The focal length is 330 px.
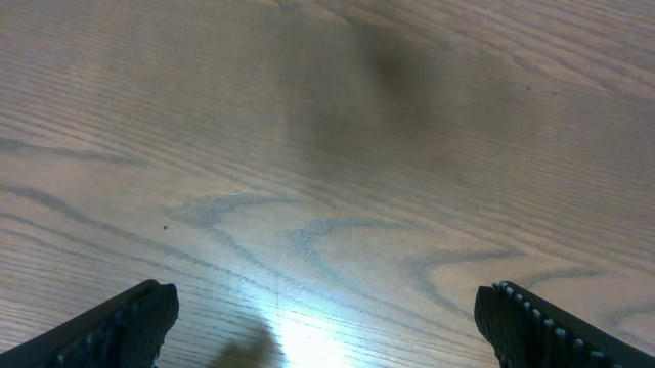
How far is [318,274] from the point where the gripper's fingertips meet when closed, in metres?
0.221

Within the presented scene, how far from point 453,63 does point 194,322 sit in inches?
13.92

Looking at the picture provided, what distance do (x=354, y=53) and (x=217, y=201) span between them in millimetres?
198

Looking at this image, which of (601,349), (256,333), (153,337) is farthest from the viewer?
(256,333)

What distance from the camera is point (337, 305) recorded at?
0.308 meters

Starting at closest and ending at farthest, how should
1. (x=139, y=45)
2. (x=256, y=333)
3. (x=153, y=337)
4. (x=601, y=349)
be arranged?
1. (x=601, y=349)
2. (x=153, y=337)
3. (x=256, y=333)
4. (x=139, y=45)

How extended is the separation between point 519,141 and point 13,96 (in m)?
0.493

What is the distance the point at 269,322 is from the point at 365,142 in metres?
0.192

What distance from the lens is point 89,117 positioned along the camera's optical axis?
0.316 meters

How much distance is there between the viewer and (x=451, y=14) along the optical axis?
1.116 ft

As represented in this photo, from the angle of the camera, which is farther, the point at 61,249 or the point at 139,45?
the point at 139,45

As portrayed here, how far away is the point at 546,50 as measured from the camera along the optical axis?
340mm

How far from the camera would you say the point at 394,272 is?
0.313 meters

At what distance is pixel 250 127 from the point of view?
32.1 cm

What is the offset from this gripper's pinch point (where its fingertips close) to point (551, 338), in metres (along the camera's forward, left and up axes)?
(-0.027, -0.047, 0.002)

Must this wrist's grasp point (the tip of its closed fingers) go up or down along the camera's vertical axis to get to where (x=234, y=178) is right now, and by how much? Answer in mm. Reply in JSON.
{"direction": "up", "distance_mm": 39}

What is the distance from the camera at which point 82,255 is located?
0.998 feet

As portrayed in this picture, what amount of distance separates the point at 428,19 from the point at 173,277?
355mm

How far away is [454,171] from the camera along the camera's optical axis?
32.4cm

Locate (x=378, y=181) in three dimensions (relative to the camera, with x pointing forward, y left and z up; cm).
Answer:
(32.0, -4.6, 0.3)

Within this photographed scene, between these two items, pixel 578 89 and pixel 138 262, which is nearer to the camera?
pixel 138 262

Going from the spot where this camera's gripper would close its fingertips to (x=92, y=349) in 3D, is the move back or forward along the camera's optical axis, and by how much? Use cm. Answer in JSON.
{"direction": "back", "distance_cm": 3.2}

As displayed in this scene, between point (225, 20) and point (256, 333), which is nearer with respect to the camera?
point (256, 333)

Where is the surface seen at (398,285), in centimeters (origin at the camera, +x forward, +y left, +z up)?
(31.2, -6.5, -9.5)

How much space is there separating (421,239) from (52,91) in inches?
15.02

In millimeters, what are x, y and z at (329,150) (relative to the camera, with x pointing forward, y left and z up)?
(321, 1, 32)

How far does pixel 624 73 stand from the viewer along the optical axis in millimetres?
341
